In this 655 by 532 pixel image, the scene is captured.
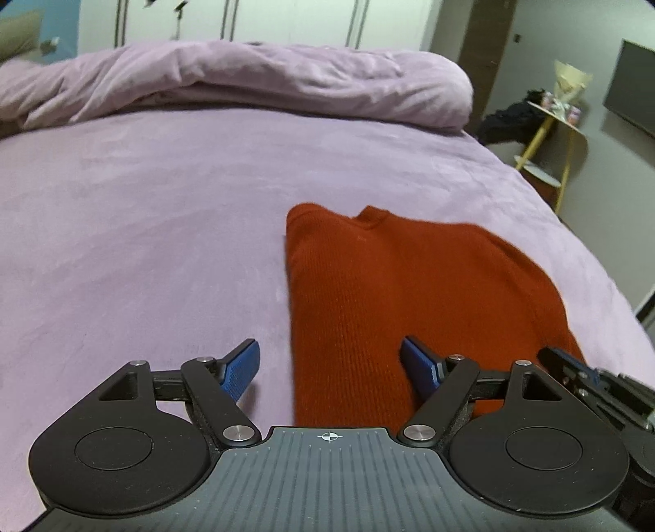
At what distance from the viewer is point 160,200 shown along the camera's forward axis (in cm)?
29.6

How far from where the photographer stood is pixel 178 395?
0.09 metres

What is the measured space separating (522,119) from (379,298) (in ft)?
7.07

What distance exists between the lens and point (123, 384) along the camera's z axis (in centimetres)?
7.7

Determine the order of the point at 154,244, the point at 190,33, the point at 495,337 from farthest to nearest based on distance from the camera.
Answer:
the point at 190,33 → the point at 154,244 → the point at 495,337

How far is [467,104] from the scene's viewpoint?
2.135ft

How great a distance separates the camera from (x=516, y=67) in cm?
180.3

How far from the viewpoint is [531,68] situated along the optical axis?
64.25 inches

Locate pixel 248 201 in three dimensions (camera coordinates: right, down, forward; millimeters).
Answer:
(-85, -73, 313)

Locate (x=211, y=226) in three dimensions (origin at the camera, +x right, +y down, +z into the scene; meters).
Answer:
(-0.111, -0.042, 0.273)

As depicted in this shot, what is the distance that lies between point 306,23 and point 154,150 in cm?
167.6

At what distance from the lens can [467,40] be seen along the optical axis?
2430 millimetres

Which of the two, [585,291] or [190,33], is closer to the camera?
[585,291]

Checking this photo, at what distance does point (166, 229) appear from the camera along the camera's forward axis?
0.26 m

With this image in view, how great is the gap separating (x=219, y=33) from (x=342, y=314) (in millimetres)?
2051

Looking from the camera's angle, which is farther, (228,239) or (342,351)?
(228,239)

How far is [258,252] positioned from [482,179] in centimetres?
43.2

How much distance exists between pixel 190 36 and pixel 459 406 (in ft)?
7.15

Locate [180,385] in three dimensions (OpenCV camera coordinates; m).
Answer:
(-0.049, 0.038, 0.087)

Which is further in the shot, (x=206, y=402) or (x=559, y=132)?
(x=559, y=132)

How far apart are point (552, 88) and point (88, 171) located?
2.57 m

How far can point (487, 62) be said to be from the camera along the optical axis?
218.6cm

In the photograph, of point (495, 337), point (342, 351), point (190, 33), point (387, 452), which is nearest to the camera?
point (387, 452)
